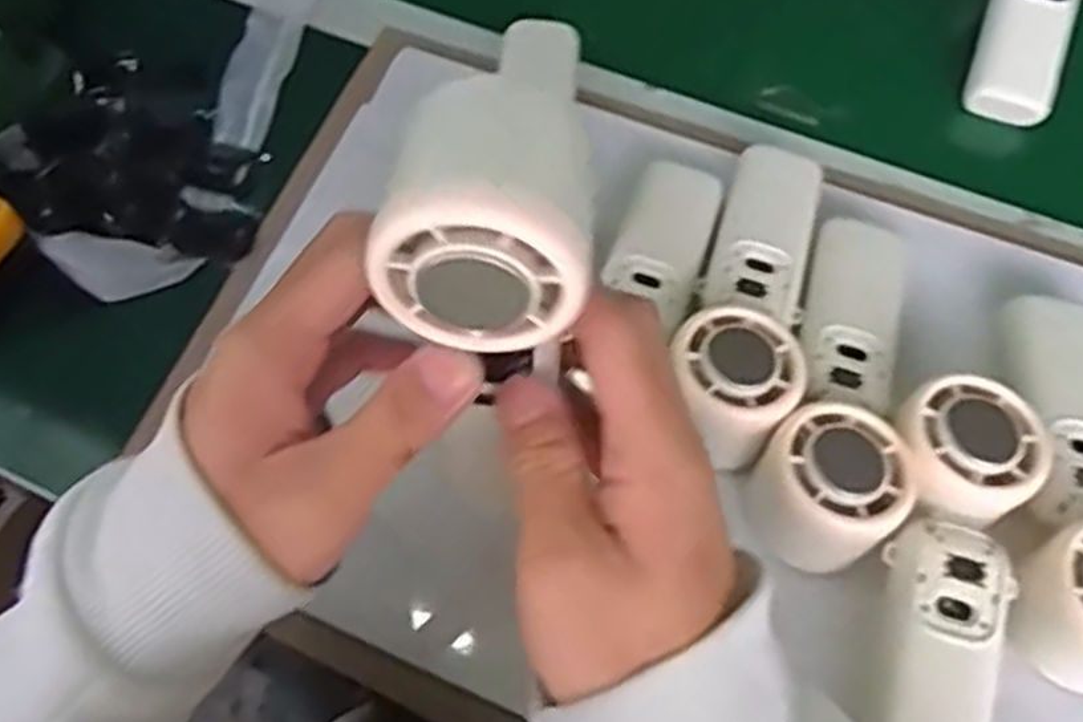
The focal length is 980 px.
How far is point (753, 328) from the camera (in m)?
0.447
